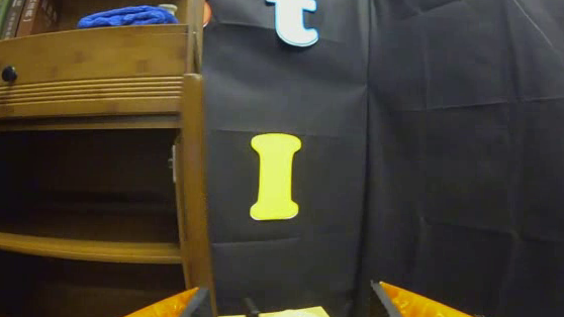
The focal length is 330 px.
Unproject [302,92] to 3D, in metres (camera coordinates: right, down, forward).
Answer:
(0.071, -0.257, 1.086)

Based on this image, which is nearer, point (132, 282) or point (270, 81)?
point (132, 282)

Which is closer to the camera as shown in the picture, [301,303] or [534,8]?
[534,8]

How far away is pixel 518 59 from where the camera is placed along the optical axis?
61.0 centimetres

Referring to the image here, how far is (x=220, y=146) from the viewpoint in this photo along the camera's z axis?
0.97 metres

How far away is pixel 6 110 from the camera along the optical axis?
340mm

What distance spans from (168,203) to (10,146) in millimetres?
494

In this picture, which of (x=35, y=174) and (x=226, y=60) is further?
(x=226, y=60)

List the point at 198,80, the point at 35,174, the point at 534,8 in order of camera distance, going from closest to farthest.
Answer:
1. the point at 198,80
2. the point at 534,8
3. the point at 35,174

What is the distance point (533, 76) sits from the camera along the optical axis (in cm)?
57.2

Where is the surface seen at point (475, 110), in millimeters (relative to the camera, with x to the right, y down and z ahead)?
(519, -140, 748)

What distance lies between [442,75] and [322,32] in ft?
1.61

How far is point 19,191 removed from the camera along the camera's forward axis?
665mm

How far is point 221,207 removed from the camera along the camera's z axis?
96.1 cm

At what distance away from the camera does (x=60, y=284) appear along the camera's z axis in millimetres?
650

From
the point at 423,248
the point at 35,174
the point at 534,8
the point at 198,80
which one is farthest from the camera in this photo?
the point at 423,248

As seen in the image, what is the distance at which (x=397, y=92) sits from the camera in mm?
1054

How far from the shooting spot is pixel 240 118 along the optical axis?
999 mm

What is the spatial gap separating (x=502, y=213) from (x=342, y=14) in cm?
100.0

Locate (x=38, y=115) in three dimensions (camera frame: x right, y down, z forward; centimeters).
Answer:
(-34.3, -6.4, 36.0)

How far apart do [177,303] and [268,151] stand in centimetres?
90.3

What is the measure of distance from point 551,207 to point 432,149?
1.402 ft

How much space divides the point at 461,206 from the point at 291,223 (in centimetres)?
53.4
